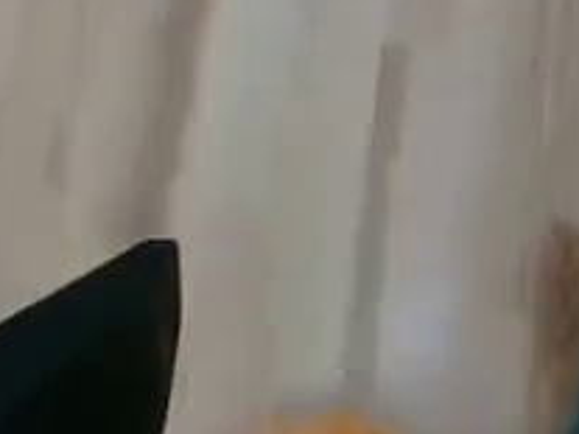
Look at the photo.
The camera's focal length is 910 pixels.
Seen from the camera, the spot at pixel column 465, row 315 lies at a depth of 44.5 centimeters.
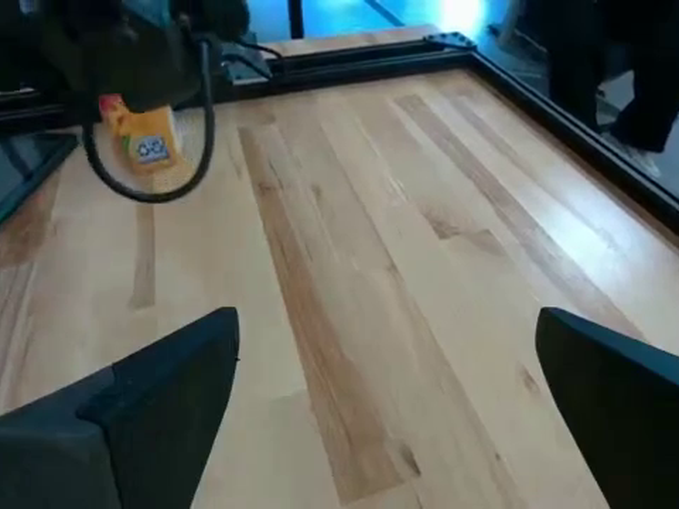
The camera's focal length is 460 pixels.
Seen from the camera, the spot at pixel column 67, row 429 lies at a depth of 5.8 centimeters.
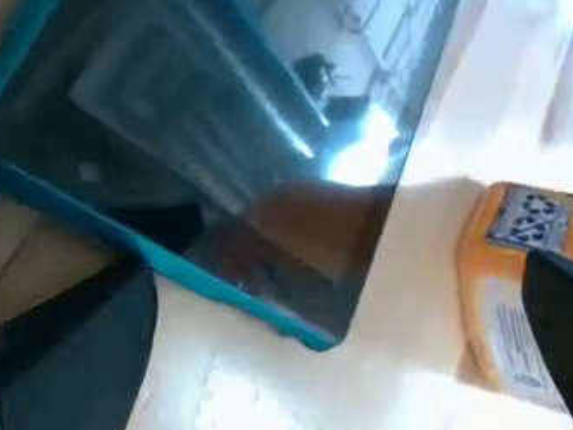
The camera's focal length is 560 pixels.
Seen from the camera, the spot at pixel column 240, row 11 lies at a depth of 11.5 centimeters.
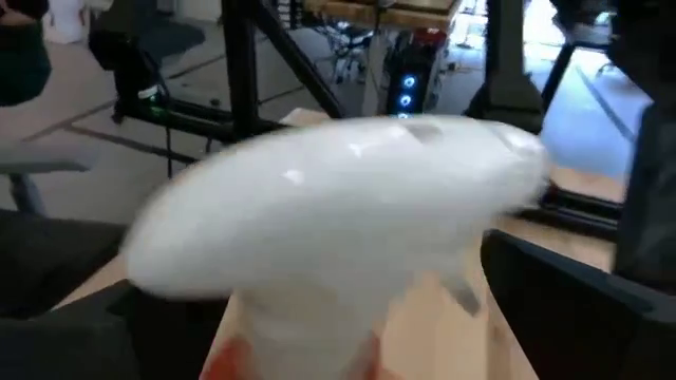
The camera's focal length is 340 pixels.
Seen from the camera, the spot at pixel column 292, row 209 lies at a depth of 6.1 centimeters.
